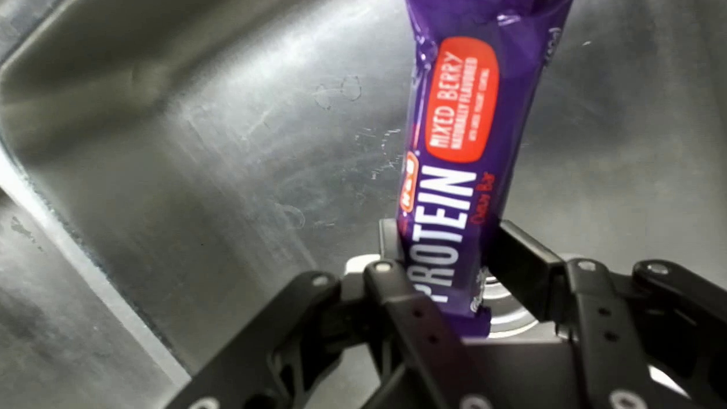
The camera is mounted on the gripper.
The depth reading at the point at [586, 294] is 10 cm.
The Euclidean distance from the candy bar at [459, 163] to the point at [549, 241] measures 22 cm.
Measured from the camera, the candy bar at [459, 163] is 13 cm away.
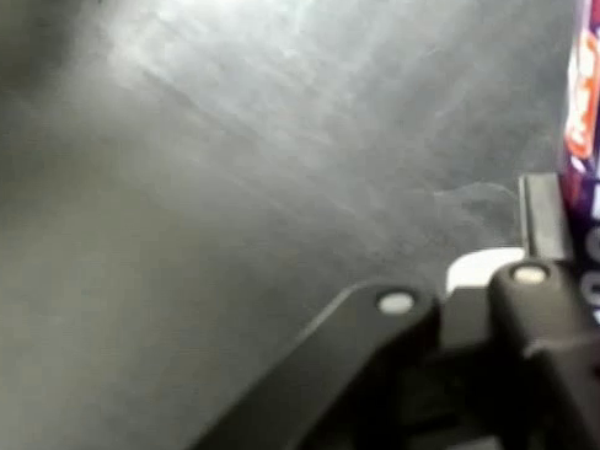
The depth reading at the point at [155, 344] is 26 cm.
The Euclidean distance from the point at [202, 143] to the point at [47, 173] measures 4 cm.
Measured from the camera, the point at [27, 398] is 23 cm away.
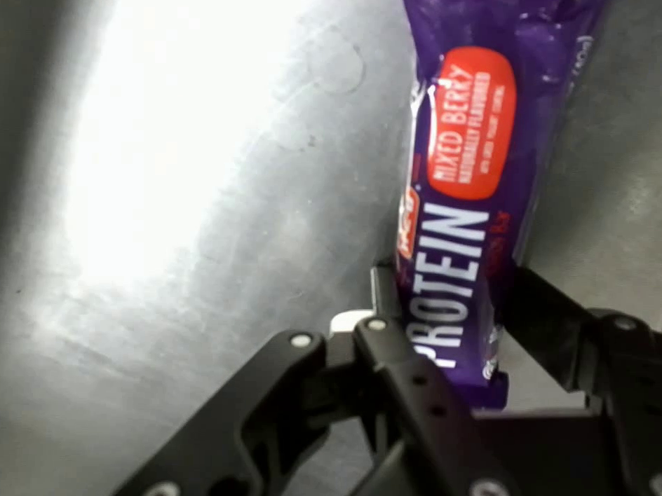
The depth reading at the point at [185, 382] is 20 cm.
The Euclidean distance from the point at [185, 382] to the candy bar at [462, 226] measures 13 cm.
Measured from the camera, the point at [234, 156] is 16 cm away.
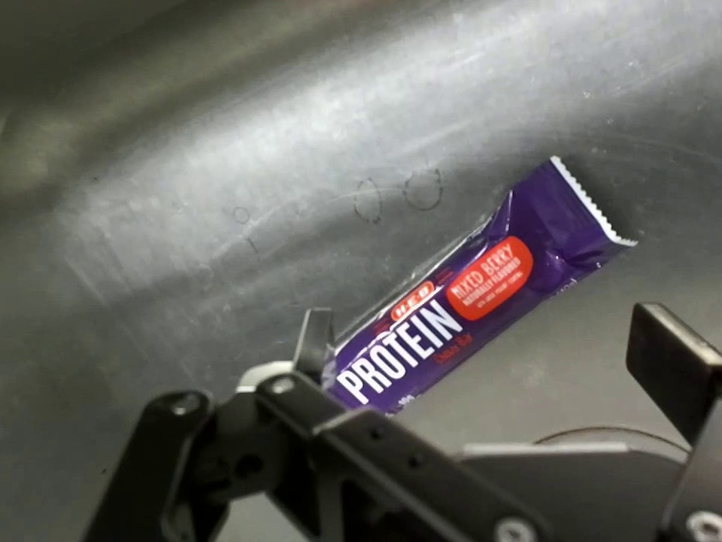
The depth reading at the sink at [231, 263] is 24 cm.
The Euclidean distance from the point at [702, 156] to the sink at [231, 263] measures 19 cm.
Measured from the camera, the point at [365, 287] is 24 cm away.
